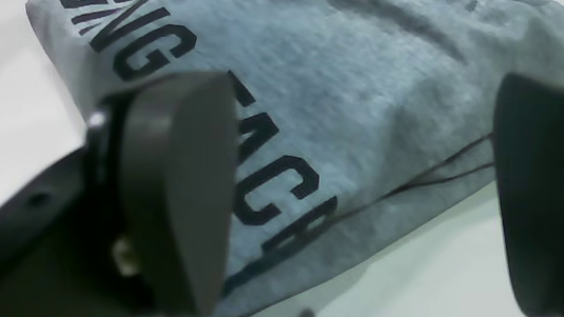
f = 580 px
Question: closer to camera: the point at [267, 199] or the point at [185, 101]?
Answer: The point at [185, 101] is the nearer one.

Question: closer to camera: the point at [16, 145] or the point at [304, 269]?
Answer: The point at [304, 269] is the nearer one.

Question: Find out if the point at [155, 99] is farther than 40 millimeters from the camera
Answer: Yep.

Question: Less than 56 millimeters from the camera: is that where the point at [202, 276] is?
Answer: Nope.

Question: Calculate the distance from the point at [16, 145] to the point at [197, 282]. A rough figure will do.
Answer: Best guess: 195 millimeters.

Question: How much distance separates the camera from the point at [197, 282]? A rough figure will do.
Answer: The point at [197, 282] sits about 96 millimeters away.

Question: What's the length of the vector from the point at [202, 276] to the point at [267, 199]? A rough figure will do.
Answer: I'd say 103 millimeters.

